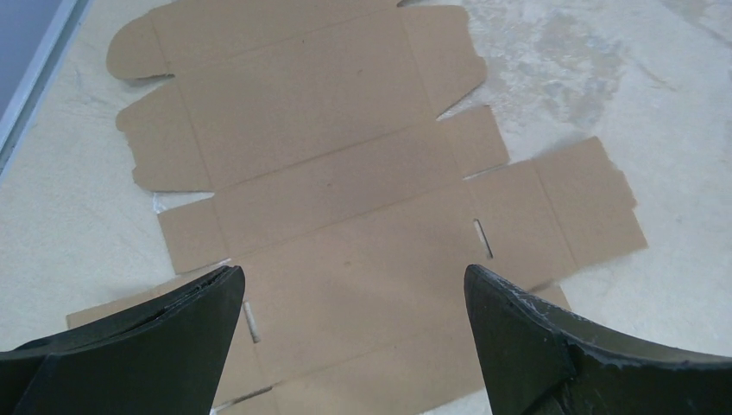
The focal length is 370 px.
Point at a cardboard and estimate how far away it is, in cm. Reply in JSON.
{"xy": [359, 79], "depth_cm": 27.7}
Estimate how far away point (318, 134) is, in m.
0.272
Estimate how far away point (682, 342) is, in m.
0.274
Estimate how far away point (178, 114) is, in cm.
26.7
